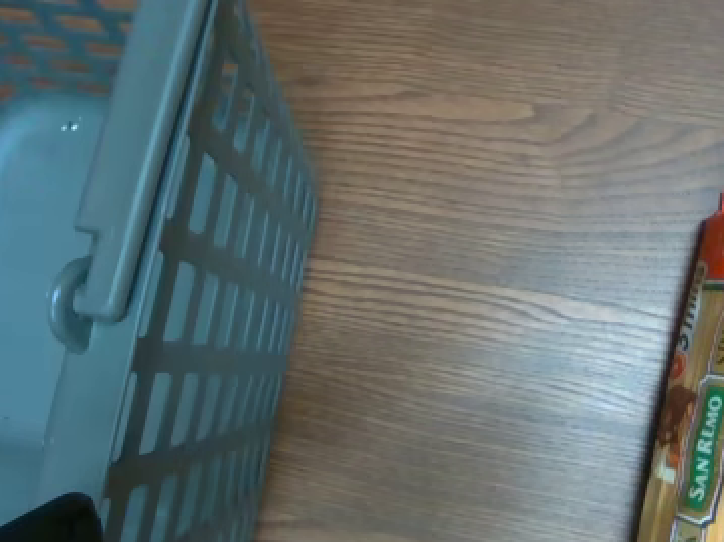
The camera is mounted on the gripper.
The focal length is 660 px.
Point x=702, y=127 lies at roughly 39.9 cm from the camera.
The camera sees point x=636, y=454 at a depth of 37.3 cm.
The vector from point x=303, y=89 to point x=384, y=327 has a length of 17.2 cm.
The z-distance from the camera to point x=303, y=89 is 45.7 cm.
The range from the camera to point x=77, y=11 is 35.5 cm.
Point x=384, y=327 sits 41.8 cm from the camera.
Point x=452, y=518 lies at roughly 38.9 cm from the camera.
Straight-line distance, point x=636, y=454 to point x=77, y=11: 39.2 cm.
